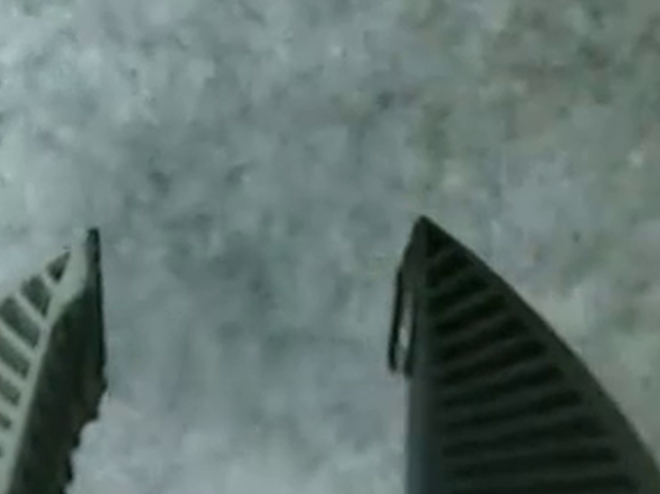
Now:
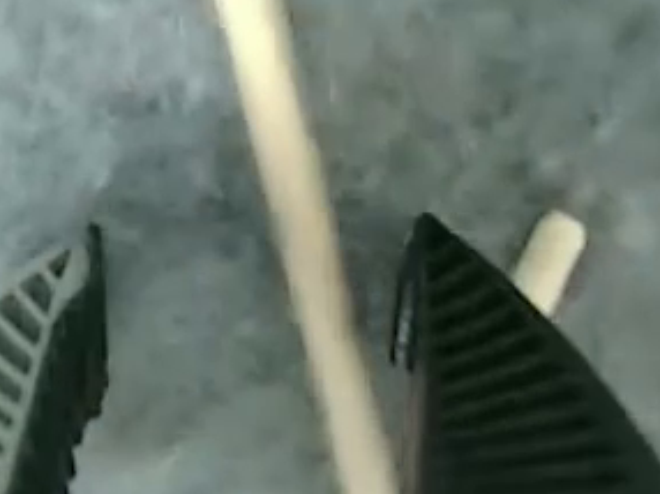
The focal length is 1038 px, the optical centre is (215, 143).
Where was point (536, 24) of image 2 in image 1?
out of view
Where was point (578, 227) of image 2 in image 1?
out of view
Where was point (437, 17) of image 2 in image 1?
out of view
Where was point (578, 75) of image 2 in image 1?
out of view
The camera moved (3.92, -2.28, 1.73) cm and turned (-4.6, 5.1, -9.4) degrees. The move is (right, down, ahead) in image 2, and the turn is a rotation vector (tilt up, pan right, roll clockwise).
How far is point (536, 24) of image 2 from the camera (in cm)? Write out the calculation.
Match in image 1: out of view, so can't triangulate
Estimated depth ≈ 12.6 cm
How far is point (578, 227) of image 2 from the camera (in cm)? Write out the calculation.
Match in image 1: out of view, so can't triangulate
Estimated depth ≈ 13.1 cm
